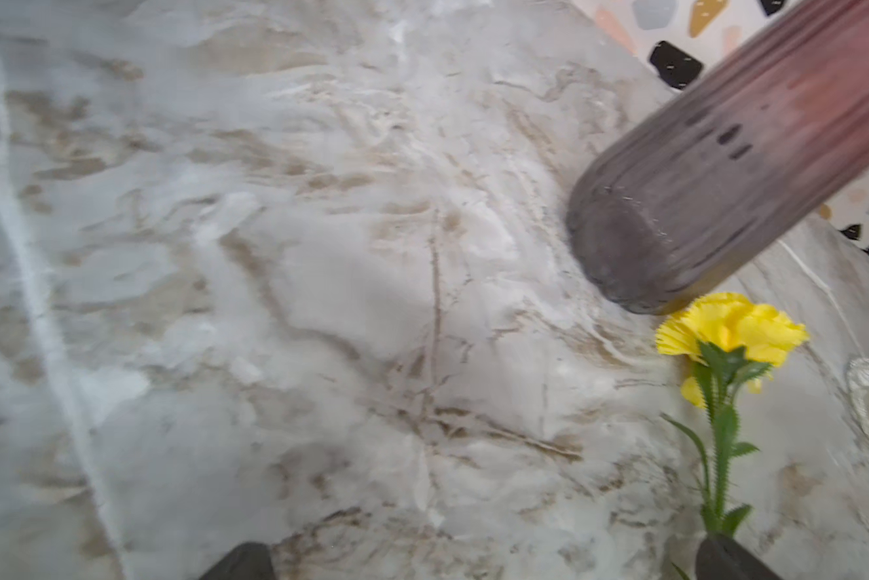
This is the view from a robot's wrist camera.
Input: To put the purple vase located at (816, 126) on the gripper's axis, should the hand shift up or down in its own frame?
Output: up
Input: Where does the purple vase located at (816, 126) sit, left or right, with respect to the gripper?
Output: right
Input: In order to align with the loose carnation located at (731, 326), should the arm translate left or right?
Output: right
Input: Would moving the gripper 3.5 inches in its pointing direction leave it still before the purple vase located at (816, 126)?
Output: yes
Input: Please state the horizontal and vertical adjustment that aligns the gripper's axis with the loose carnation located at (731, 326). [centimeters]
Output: 13.0 centimeters right; 2.4 centimeters down
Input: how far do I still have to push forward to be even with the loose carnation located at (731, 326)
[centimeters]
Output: 14.1 centimeters
